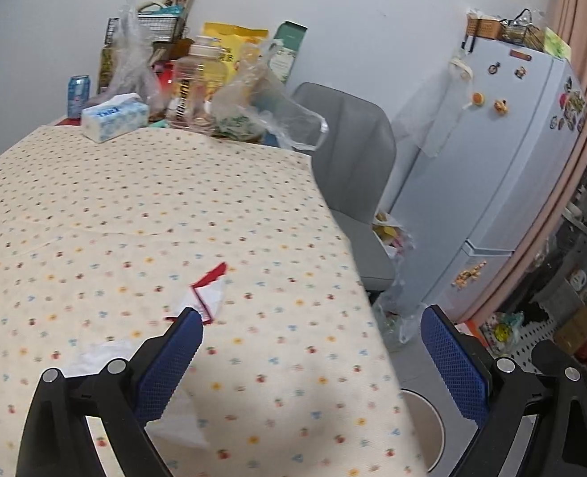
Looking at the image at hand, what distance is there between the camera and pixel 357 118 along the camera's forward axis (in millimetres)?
982

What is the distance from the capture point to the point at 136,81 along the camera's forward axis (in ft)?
1.743

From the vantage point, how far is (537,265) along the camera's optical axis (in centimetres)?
111.8

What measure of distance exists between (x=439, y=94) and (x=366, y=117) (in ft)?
1.363

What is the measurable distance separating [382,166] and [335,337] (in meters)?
0.881

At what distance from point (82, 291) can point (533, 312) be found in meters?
2.803

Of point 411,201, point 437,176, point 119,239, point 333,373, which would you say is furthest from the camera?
point 411,201

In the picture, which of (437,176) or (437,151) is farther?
(437,176)

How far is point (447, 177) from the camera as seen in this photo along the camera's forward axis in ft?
3.371

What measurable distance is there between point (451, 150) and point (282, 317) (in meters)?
1.108

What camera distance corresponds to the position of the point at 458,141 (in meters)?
0.953

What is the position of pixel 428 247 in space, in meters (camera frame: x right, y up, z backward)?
(0.605, -0.044, -1.131)

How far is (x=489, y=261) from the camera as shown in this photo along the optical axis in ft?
3.285

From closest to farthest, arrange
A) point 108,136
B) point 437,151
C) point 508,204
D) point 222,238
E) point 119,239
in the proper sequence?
point 119,239 → point 222,238 → point 108,136 → point 508,204 → point 437,151

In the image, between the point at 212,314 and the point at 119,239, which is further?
the point at 119,239

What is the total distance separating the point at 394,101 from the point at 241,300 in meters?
1.133

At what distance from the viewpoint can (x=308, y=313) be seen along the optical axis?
0.889 ft

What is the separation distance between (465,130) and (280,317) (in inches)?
43.54

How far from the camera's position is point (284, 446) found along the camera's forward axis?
15.9 cm

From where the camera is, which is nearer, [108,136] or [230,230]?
[230,230]

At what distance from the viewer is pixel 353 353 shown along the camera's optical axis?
0.803 ft

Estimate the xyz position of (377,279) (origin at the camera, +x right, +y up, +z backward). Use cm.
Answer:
(26.8, -13.4, -84.9)

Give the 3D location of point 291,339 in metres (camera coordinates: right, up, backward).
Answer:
(-0.002, -0.093, -0.241)
